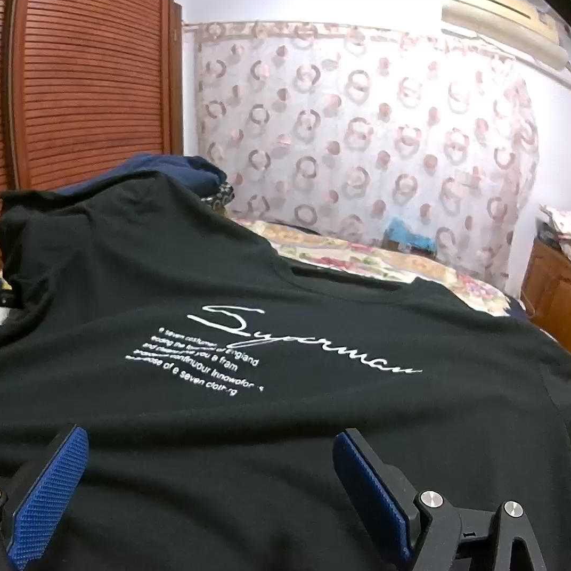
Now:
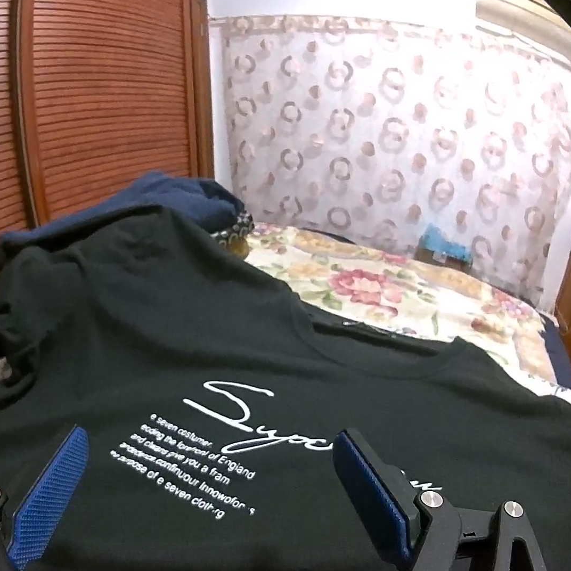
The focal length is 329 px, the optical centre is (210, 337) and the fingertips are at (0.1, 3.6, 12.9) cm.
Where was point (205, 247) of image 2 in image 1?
[196, 206]
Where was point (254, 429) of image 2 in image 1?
[252, 334]
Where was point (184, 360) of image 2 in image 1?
[183, 289]
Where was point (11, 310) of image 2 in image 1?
[24, 252]
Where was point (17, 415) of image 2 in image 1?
[27, 340]
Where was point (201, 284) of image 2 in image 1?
[193, 236]
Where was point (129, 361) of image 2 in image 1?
[134, 291]
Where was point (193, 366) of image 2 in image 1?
[191, 295]
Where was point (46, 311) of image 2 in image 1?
[56, 253]
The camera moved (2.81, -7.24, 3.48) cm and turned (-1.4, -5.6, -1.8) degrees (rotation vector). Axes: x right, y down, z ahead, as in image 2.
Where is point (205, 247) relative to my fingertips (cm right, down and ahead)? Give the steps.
Same point in image 1: (196, 206)
Lens distortion: too large to triangulate
Estimated depth ≈ 33.0 cm
Right of the camera ≈ -0.5 cm
Down from the camera ≈ -9.3 cm
From the fingertips = (right, down, depth) − fingertips = (-0.5, -9.3, 33.0) − (0.1, 3.6, 12.9) = (-0.6, -12.9, 20.1) cm
Between the fingers? no
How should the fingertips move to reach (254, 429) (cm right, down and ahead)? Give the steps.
Same point in image 1: (252, 334)
Lens distortion: small
Without the rotation = (252, 334) rotated by (1.4, 5.6, 1.8) degrees = (285, 328)
Shift in y = 328 − 429 = -101 px
Pixels from centre = 328 − 337 = -9 px
Depth = (focal length × move down − pixels from centre × move ahead) ÷ shift = (329 × (-7.24) − (-9) × 3.48) ÷ (-101) = (-2381.96 − (-31.32)) ÷ (-101) = -2350.64 ÷ (-101) = 23.3 cm
Right of the camera ≈ 3.2 cm
Down from the camera ≈ 6.7 cm
From the fingertips = (right, down, depth) − fingertips = (3.2, 6.7, 23.3) − (0.1, 3.6, 12.9) = (3.1, 3.1, 10.4) cm
Between the fingers? no
